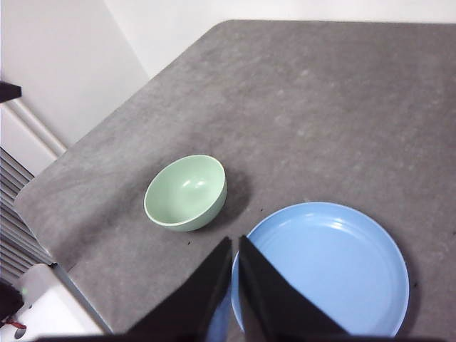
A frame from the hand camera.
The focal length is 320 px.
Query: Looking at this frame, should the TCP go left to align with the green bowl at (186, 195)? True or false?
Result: True
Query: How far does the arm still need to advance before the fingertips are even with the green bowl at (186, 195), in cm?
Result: 40.1 centimeters
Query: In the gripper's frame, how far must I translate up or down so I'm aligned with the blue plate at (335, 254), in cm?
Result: Down 17.4 centimeters
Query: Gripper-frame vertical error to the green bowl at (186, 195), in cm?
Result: Down 17.2 centimeters
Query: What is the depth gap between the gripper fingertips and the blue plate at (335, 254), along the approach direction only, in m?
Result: 0.234 meters
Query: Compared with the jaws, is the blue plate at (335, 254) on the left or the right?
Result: Right
